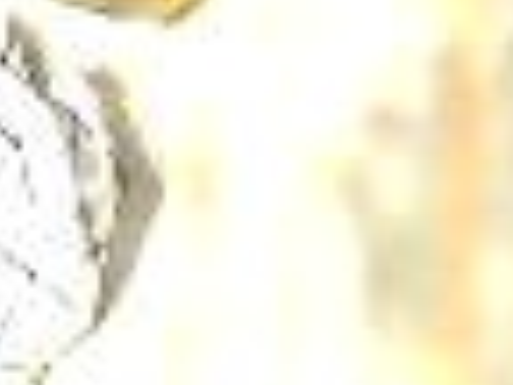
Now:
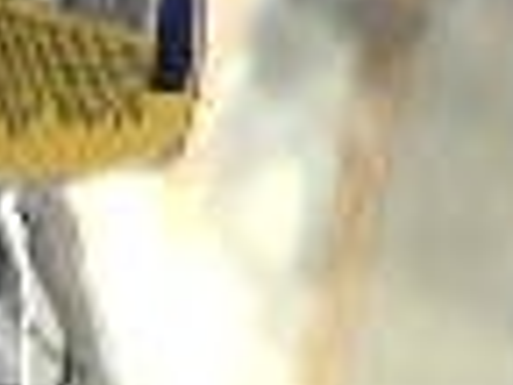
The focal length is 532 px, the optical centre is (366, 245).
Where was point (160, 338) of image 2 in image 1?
[198, 111]
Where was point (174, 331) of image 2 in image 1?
[209, 100]
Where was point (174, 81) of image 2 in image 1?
out of view
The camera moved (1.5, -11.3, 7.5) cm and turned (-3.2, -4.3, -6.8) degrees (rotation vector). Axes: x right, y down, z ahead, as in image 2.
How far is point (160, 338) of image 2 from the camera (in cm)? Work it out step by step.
Same point in image 1: (198, 111)
Lens distortion: too large to triangulate
Estimated depth ≈ 16.3 cm
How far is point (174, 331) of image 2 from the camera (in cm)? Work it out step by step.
Same point in image 1: (209, 100)
Lens distortion: too large to triangulate
Estimated depth ≈ 15.9 cm
